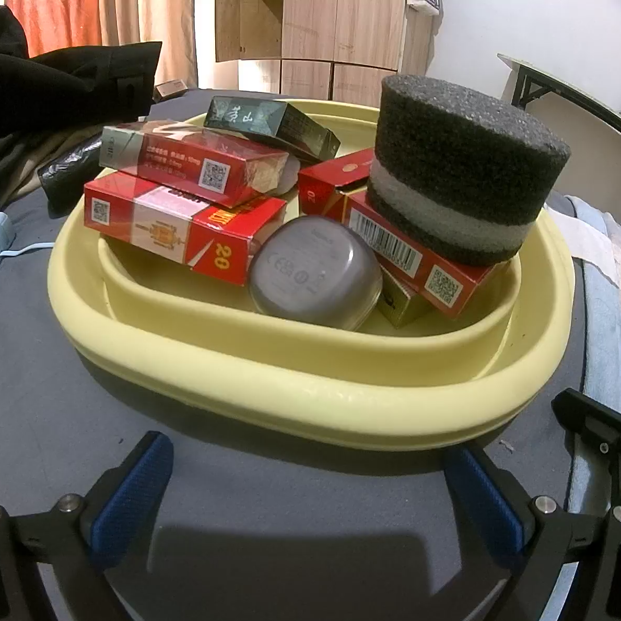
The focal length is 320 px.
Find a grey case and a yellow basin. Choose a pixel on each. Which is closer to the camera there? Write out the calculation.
Grey case: at (315, 271), depth ≈ 10.8 cm
Yellow basin: at (310, 387), depth ≈ 8.1 cm
Compare the depths: 8.1 < 10.8
Closer to the camera: yellow basin
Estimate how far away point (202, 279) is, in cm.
14.7
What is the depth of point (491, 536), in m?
0.07
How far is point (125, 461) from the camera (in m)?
0.09
